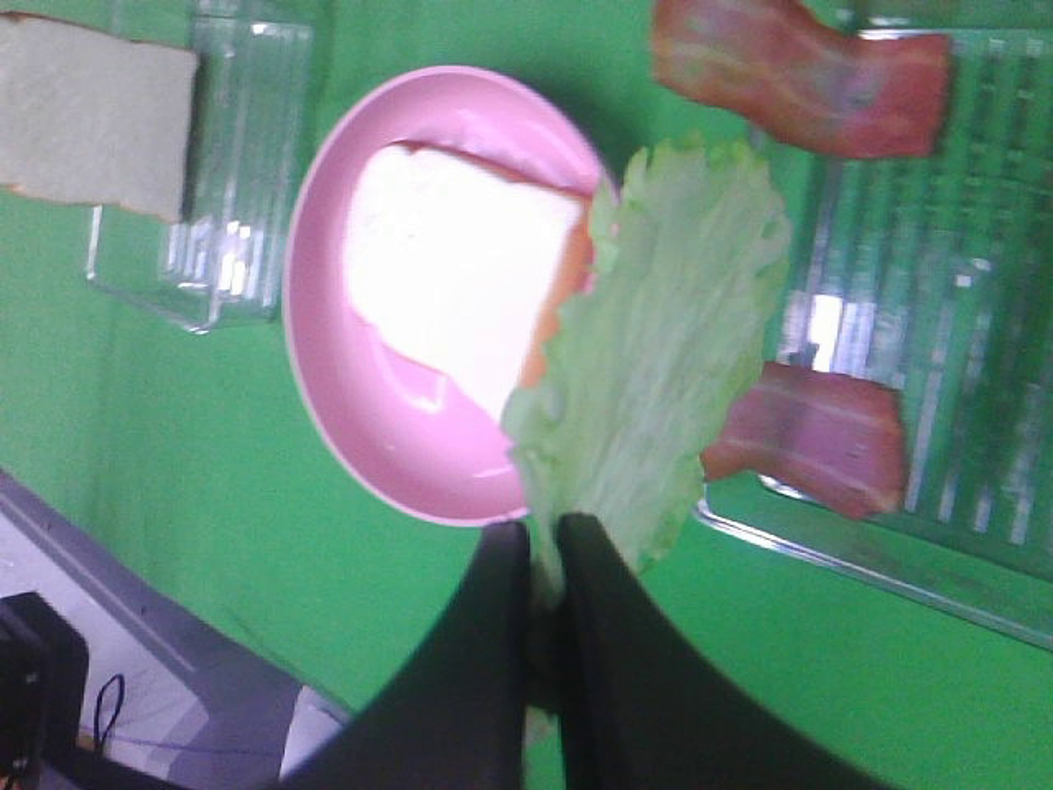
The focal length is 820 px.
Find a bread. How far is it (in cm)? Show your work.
Pixel: (92, 102)
Opposite edges: (74, 203), (104, 33)
Size in pixels = √((104 − 74)² + (203 − 33)²) = 173 px
Physical size ≈ 9.7 cm
Distance from the camera = focal length × physical size / size in pixels = 820 × 9.7 / 173 = 46.0 cm
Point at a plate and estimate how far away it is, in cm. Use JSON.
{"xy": [389, 415], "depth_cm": 42.3}
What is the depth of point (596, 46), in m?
0.357
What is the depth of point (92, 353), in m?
0.600
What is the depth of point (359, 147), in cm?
40.9
